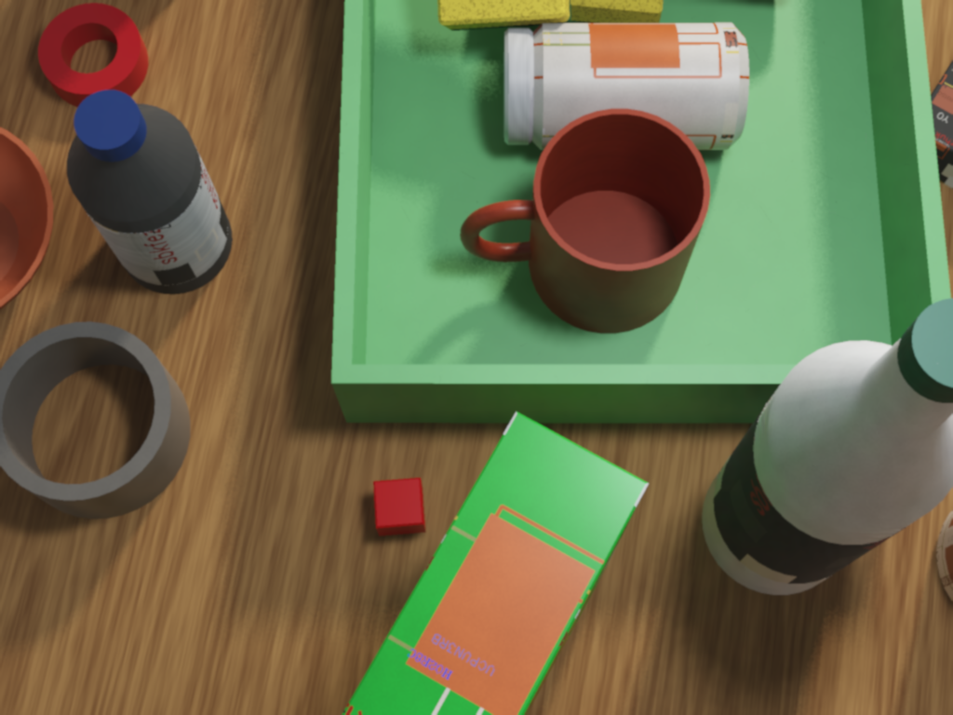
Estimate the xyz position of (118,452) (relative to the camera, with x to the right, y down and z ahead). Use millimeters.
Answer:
(-189, 50, 746)

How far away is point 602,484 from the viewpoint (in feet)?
1.73

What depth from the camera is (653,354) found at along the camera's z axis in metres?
0.76

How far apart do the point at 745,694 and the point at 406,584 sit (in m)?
0.18

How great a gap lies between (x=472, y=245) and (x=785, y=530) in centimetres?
22.6

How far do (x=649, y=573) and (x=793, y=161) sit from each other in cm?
24.6

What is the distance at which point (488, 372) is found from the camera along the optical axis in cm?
67.9

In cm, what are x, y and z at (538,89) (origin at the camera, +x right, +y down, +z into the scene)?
(3.2, -13.9, 73.6)

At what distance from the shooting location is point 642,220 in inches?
30.50

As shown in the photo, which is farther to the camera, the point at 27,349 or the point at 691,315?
the point at 691,315

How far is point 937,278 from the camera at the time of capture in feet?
2.27

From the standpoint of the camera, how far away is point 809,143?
0.79 m

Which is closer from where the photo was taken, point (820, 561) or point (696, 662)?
point (820, 561)

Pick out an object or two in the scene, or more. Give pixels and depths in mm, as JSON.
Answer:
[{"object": "block", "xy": [399, 506], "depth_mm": 711}, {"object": "mug", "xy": [607, 215], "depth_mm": 776}]

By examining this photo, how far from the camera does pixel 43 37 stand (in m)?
0.80

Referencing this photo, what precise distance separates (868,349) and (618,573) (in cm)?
23.4

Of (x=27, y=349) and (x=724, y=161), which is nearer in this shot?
(x=27, y=349)

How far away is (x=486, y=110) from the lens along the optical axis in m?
0.80
